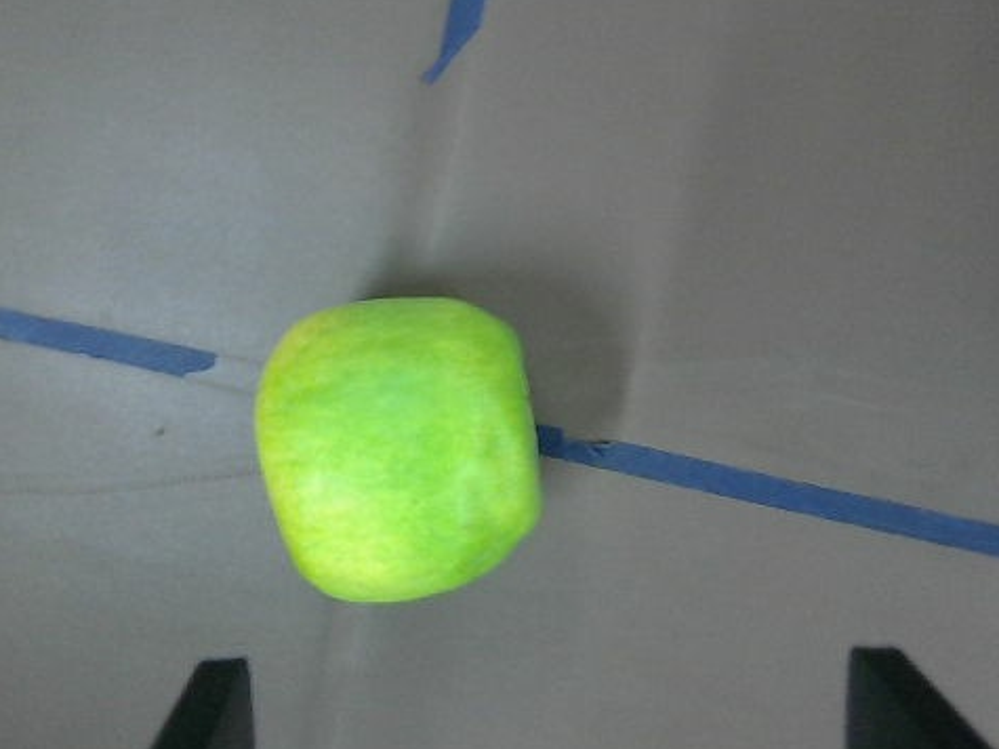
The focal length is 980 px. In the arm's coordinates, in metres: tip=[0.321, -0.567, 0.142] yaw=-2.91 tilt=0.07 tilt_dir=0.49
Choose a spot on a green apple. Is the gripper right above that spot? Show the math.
Green apple: at (394, 413)
Where the gripper would land: (542, 503)
Error right in the picture ≈ -0.036 m
Error up in the picture ≈ 0.026 m
Picture right, in the arm's axes = (cos(yaw), sin(yaw)) = (cos(-2.91), sin(-2.91)) = (-0.973, -0.230)
Picture up, in the arm's axes = (-sin(yaw), cos(yaw)) = (0.230, -0.973)
Move = error right × picture right + error up × picture up = -0.036 × (-0.973, -0.230) + 0.026 × (0.230, -0.973) = (0.041, -0.017) m
Target = tip + move = (0.321, -0.567) + (0.041, -0.017) = (0.362, -0.584) m
Length of the move = √(0.041² + (-0.017)²) = 0.044 m
Lined up (within 0.02 m)? 0.044 ≥ 0.02, so no
